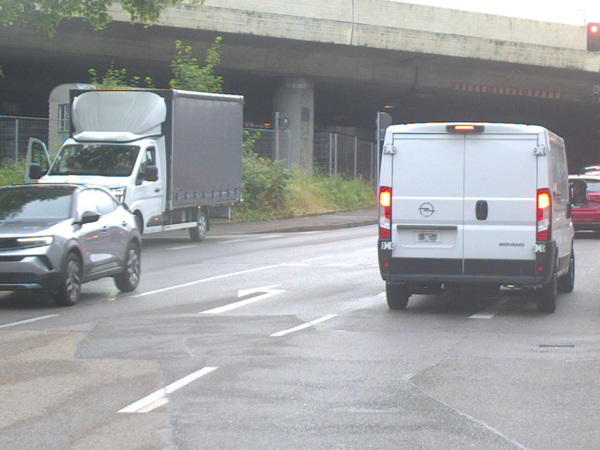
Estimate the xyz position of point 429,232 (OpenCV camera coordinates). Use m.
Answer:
(1.49, 0.08, 20.63)

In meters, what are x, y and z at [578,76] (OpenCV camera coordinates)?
(11.34, -6.02, 73.36)

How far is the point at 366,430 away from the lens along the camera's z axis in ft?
37.8

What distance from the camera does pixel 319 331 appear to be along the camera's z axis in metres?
19.0

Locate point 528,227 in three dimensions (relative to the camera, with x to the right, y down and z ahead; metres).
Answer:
(2.59, 0.03, 20.43)

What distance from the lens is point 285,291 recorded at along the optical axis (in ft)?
82.5

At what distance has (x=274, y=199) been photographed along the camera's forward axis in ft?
160

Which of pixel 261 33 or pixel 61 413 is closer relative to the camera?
pixel 61 413

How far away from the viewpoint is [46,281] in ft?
74.2

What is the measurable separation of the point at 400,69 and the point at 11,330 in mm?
50049

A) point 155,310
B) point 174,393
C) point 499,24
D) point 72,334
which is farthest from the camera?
point 499,24

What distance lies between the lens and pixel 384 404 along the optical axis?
42.4 ft

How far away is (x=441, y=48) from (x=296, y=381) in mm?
52605

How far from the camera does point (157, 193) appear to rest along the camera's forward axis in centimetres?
3600

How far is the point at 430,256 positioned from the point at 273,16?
41.6 metres

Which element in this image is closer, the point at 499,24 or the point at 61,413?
the point at 61,413

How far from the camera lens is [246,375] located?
1472 cm

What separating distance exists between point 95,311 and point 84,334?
3390 millimetres

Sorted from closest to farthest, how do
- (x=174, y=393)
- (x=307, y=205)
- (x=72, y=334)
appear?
(x=174, y=393), (x=72, y=334), (x=307, y=205)

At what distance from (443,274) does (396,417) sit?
8232 millimetres

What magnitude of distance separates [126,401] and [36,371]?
1.94 m

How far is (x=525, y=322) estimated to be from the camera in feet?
66.6

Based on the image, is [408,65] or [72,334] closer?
[72,334]
